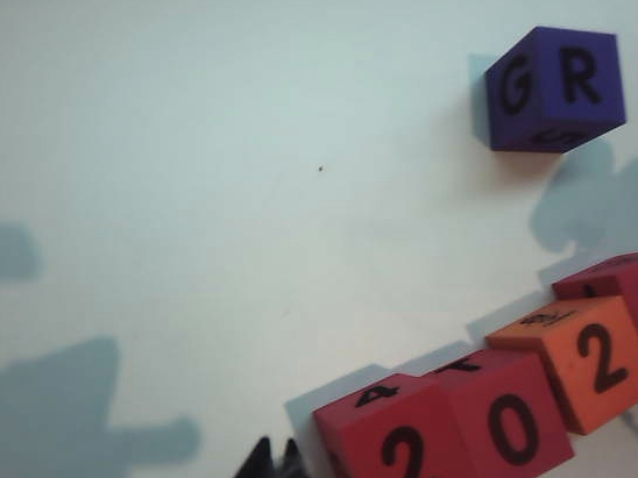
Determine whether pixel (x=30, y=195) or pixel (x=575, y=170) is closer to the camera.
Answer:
pixel (x=30, y=195)
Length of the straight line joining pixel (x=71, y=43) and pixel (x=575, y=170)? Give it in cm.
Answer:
29.4 centimeters
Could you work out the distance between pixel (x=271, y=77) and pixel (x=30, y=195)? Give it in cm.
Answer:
13.5 centimeters
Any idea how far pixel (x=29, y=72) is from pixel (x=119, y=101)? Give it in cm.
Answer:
4.3 centimeters
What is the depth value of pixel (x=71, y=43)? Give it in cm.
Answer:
26.9 centimeters
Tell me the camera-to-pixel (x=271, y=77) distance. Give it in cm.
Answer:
29.1 centimeters
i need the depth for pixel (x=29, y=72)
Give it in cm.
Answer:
26.2 centimeters
